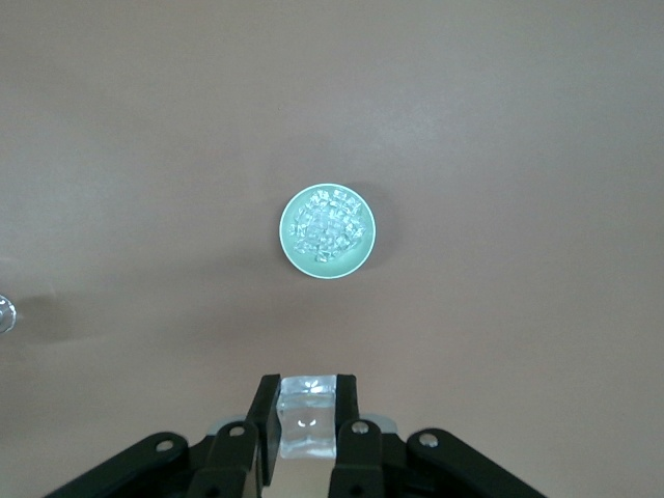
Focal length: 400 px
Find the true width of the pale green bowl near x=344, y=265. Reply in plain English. roughly 137 mm
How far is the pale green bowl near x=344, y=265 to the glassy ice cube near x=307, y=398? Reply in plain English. Roughly 454 mm in a straight line.
